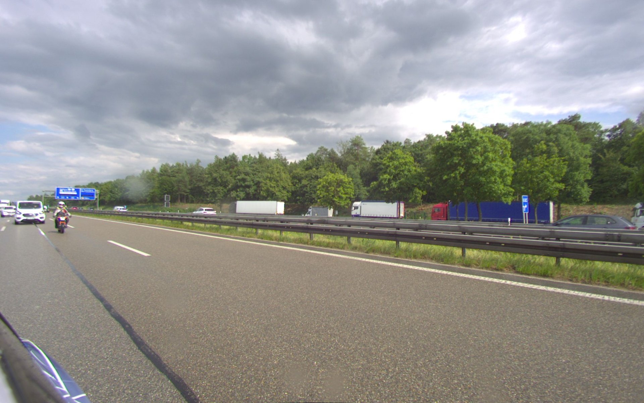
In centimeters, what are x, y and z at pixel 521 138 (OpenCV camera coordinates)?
(3411, -1004, 5589)

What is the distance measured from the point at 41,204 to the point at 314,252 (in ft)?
107

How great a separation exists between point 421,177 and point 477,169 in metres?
6.45

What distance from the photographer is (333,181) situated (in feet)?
178

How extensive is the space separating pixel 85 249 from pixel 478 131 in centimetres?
3805

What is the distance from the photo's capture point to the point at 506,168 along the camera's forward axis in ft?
111

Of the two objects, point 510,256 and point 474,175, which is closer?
point 510,256

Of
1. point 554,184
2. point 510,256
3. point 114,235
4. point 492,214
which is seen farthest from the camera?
point 492,214

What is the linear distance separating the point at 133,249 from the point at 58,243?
4938 mm

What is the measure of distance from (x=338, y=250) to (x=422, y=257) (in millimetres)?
2922

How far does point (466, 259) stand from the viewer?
791 cm

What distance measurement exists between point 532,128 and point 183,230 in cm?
5690

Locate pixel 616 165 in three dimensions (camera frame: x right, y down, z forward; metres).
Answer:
(51.91, -5.82, 58.05)

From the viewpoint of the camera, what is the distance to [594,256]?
629 cm

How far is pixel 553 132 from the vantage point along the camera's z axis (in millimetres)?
53134

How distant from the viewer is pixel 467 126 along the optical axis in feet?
118

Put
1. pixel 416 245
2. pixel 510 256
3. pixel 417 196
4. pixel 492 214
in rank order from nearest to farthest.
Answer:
pixel 510 256, pixel 416 245, pixel 492 214, pixel 417 196

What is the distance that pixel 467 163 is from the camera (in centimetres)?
3627

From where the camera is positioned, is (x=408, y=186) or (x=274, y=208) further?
(x=274, y=208)

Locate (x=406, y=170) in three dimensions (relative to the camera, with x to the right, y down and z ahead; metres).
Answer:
(11.25, -3.62, 42.03)

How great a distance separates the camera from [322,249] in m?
11.2

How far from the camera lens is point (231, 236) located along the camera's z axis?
638 inches
